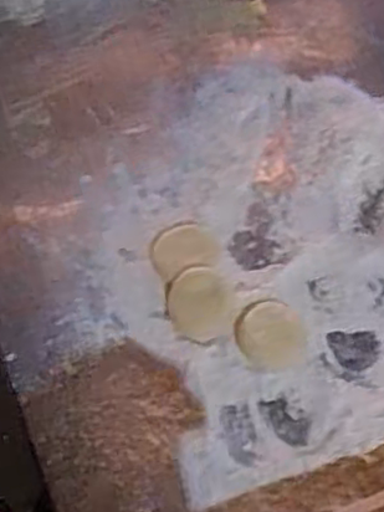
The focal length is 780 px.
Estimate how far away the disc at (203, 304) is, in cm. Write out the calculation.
Edge pixels: (199, 266), (199, 343)
True size ≈ 5.6 cm
Size in pixels = 343 − 266 = 77 px
Depth = focal length × true size ÷ size in pixels = 780 × 5.6 ÷ 77 = 56.7 cm
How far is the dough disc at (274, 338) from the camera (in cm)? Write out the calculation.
Edge pixels: (234, 334), (305, 334)
True size ≈ 5.1 cm
Size in pixels = 305 − 234 = 71 px
Depth = focal length × true size ÷ size in pixels = 780 × 5.1 ÷ 71 = 56.0 cm
